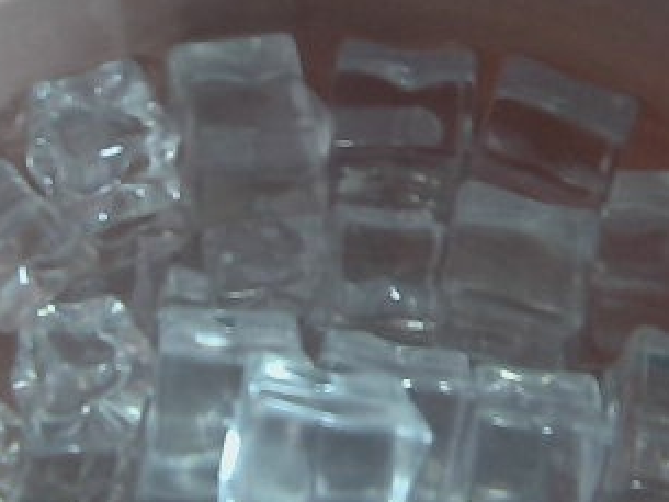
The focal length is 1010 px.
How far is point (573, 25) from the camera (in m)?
0.138
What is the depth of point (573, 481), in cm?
16.2
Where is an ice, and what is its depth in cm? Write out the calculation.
Location: (323, 448)
Edge pixels: (223, 450), (410, 489)
Size in the image = √((410 - 223)² + (489 - 450)²) = 191 px
Real size ≈ 2.8 cm
Distance = focal length · real size / size in the image = 1010 · 2.8 / 191 = 14.8 cm
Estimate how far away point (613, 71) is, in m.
0.151
